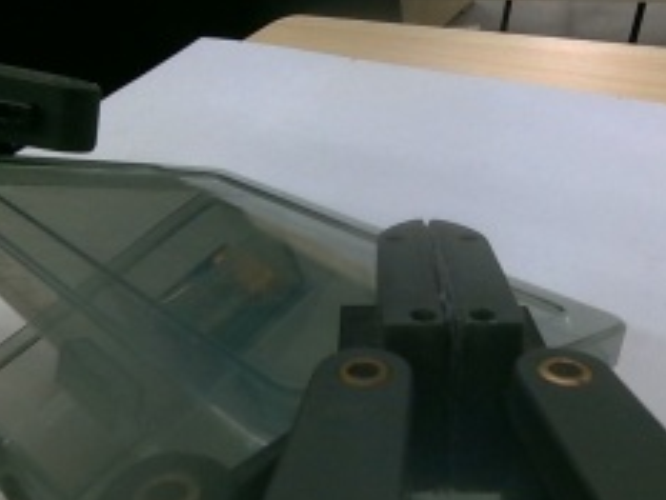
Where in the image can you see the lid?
(124, 267)

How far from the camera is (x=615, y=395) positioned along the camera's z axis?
6.4 cm

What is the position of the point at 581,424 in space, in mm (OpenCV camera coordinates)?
(25, 17, 60)

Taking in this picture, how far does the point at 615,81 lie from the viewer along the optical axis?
1.262ft

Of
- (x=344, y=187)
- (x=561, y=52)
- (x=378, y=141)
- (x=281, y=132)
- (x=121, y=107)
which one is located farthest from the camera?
(x=121, y=107)

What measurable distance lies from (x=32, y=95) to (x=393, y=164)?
188 mm

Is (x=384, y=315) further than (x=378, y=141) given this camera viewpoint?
No

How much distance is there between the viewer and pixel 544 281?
249mm

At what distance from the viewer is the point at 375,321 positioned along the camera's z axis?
0.280 feet

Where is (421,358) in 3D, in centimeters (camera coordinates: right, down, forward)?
(1.1, 1.4, 8.0)

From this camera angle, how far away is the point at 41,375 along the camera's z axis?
242mm

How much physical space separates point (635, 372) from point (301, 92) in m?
0.302

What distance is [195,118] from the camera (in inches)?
17.72

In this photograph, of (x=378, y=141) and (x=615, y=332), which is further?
(x=378, y=141)

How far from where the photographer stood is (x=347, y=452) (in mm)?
57

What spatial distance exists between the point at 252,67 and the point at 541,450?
469 millimetres

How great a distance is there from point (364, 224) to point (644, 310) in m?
0.132

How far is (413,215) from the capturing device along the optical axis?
0.994 feet
